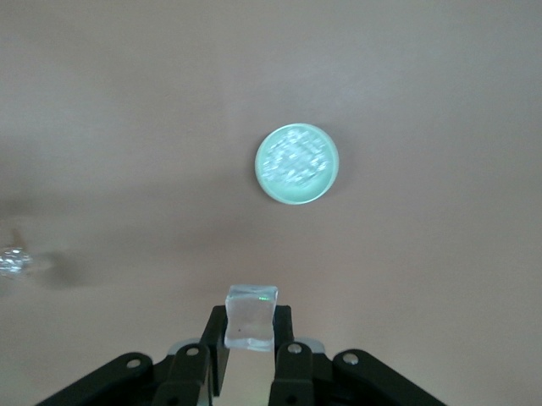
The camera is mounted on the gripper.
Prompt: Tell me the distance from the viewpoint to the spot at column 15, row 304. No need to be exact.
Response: 68cm

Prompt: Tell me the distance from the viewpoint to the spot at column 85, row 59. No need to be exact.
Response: 56cm

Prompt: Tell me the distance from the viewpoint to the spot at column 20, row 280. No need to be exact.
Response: 66cm

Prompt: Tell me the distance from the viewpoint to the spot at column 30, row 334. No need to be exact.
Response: 69cm

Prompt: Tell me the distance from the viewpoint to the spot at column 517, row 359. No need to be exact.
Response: 69cm

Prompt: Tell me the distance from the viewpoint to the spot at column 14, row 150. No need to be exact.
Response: 60cm

